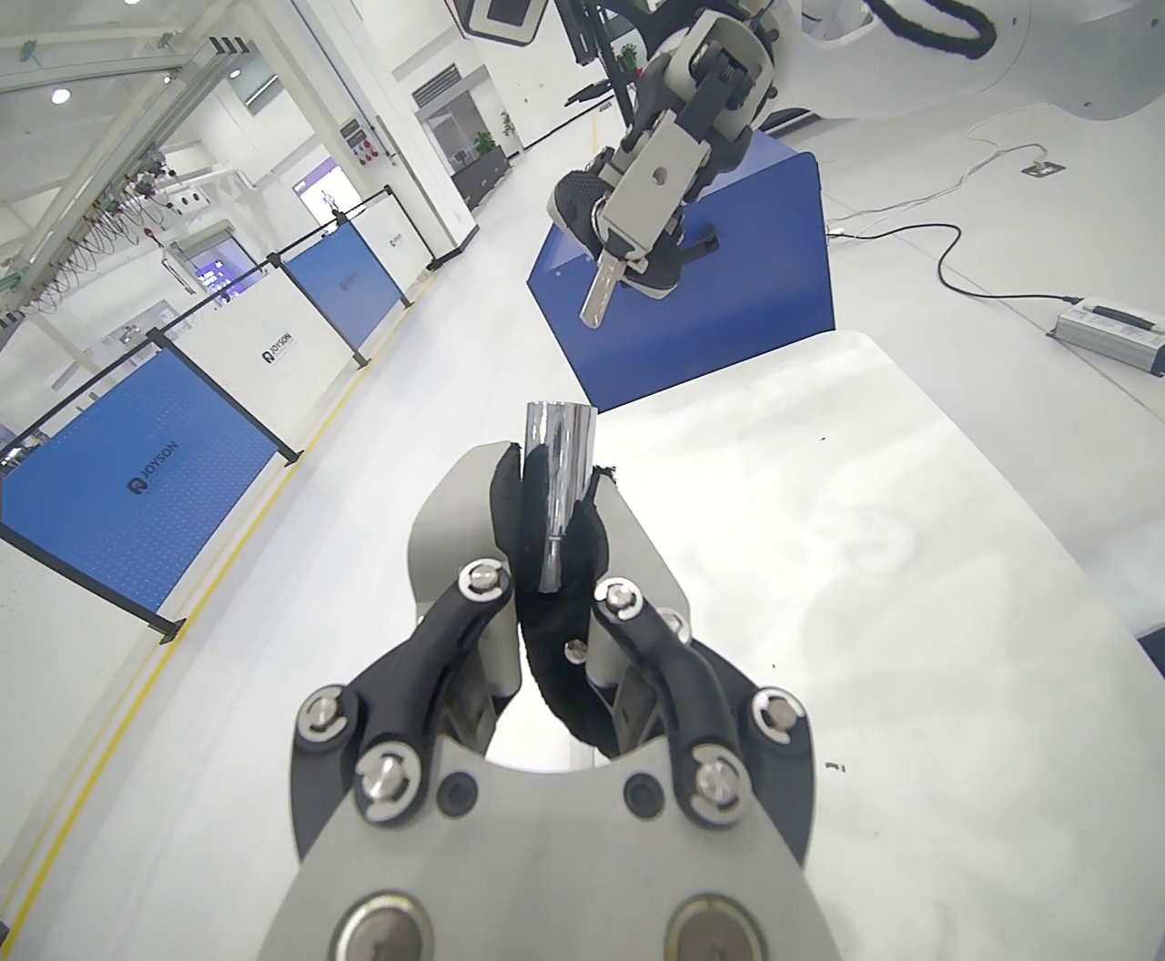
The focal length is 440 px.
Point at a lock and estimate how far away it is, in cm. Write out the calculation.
Position in the image: (560, 473)
Opposite edges: (546, 592), (562, 402)
Size in pixels = sqrt((562 - 546)^2 + (592 - 402)^2) = 191 px
Actual size: about 5.0 cm
Distance = focal length * actual size / size in pixels = 440 * 5.0 / 191 = 11.5 cm
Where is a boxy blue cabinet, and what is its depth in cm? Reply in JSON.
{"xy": [692, 310], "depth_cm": 64.8}
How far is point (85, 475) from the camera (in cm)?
218.1
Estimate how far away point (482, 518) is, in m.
0.10
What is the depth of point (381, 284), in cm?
476.5
